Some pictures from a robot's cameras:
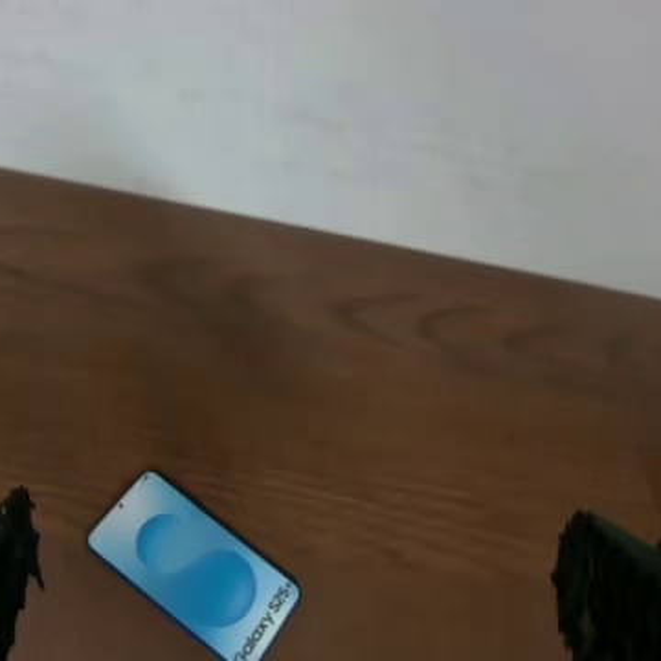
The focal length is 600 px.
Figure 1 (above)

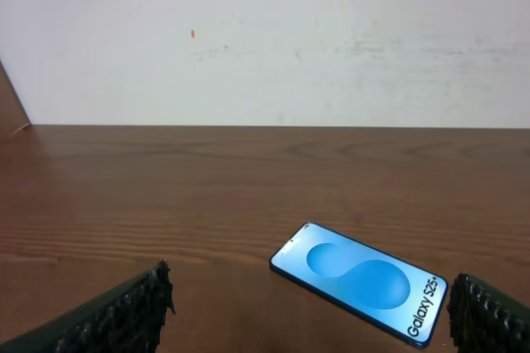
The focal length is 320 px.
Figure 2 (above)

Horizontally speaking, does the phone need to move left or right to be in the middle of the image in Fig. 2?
left
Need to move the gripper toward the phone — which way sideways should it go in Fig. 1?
left
